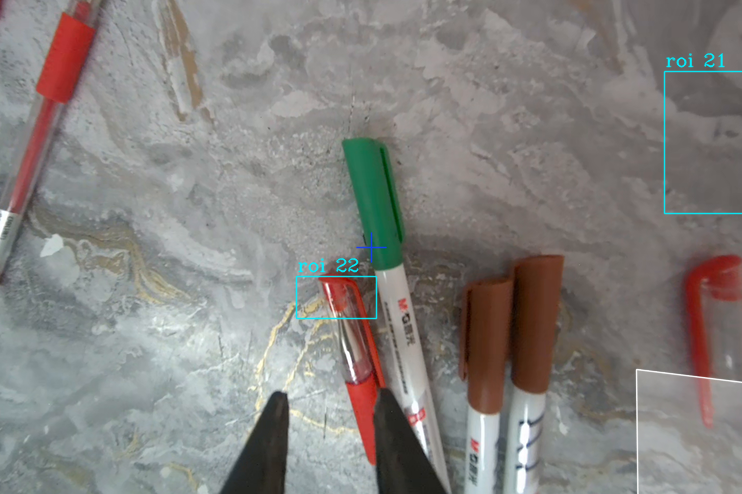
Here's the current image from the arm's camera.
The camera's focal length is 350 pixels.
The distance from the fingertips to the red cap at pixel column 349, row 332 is 32 millimetres.
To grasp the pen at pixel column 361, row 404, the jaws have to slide right.
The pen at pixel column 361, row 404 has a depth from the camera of 123 millimetres.
